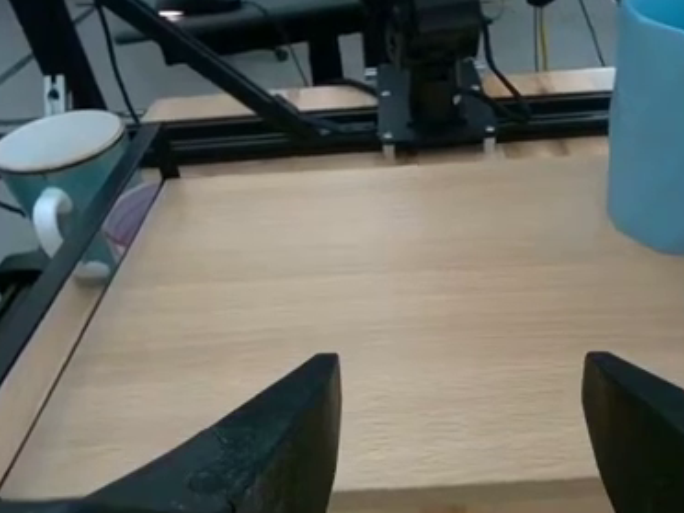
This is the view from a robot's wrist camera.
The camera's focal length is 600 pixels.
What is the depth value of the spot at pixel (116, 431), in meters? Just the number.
0.213
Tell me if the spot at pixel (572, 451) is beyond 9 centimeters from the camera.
yes
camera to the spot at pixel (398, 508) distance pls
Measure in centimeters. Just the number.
18.9
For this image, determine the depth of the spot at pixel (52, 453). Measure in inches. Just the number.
8.3
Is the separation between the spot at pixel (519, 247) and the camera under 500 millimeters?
yes
